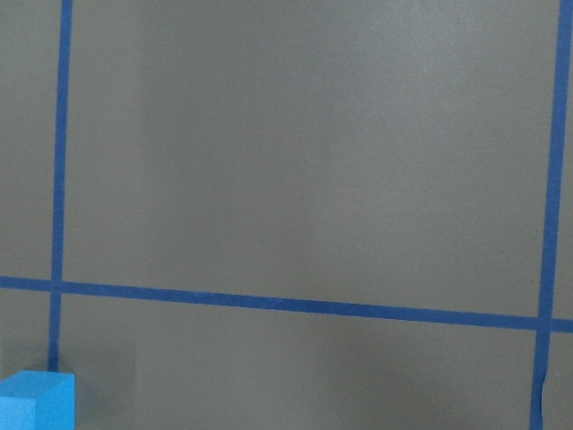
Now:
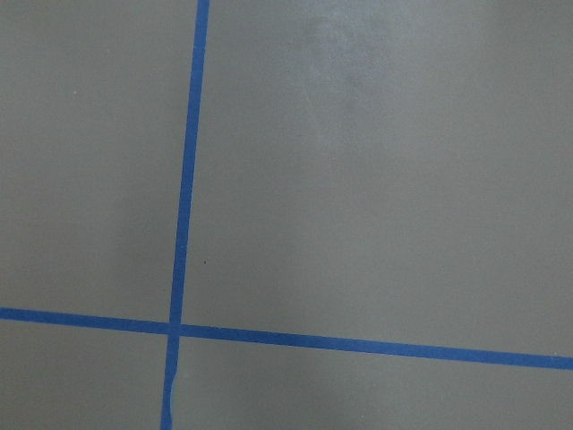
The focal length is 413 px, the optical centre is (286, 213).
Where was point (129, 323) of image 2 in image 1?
[490, 318]
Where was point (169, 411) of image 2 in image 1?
[538, 414]
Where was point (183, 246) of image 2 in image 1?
[552, 233]
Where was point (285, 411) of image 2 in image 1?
out of view
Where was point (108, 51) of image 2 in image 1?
[458, 22]
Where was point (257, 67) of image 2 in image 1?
out of view
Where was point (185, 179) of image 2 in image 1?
[552, 159]
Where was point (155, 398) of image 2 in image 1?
[522, 399]
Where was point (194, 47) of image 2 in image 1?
[558, 12]
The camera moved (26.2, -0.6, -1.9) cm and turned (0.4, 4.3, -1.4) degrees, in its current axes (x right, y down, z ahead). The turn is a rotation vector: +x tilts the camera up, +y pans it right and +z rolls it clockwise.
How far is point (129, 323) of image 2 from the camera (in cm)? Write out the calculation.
Same point in image 1: (490, 318)
Lens distortion: small
Without the rotation = (490, 318) rotated by (-0.4, -4.3, 1.4) degrees = (451, 322)
Disparity in x = 451 - 129 = 322 px
Pixels from centre = 451 - 286 = 165 px
Depth = (focal length · move right - pixels from centre · move ahead) / disparity = (413 · 26.2 - 165 · (-1.9)) / 322 = (10820.6 - (-313.5)) / 322 = 11134.1 / 322 = 34.6 cm
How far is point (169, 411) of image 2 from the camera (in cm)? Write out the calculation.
Same point in image 1: (538, 414)
Lens distortion: small
Without the rotation = (538, 414) rotated by (-0.4, -4.3, 1.4) degrees = (493, 415)
Disparity in x = 493 - 169 = 324 px
Pixels from centre = 493 - 286 = 207 px
Depth = (focal length · move right - pixels from centre · move ahead) / disparity = (413 · 26.2 - 207 · (-1.9)) / 324 = (10820.6 - (-393.3)) / 324 = 11213.9 / 324 = 34.6 cm
